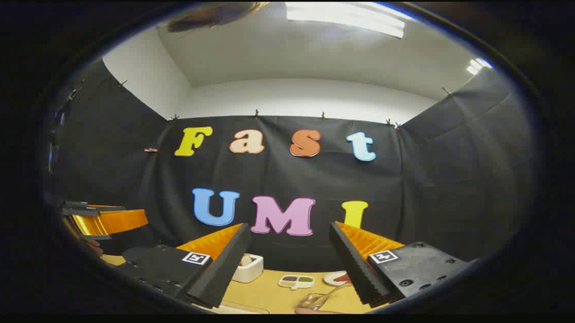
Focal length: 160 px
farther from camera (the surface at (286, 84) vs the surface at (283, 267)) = surface at (286, 84)
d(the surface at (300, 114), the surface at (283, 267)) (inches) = 45.6
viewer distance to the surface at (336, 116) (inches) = 42.8
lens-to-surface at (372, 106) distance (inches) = 43.3
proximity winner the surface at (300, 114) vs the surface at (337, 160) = surface at (337, 160)
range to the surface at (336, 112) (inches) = 43.3
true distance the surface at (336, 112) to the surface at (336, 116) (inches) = 1.7
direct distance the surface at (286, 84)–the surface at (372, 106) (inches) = 31.9
